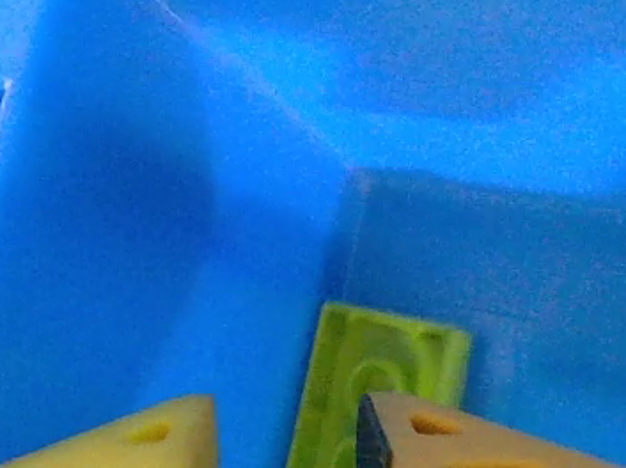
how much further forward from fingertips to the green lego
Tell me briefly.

4.5 centimetres in the pointing direction.

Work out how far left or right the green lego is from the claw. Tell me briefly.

It comes to 1.7 centimetres right.

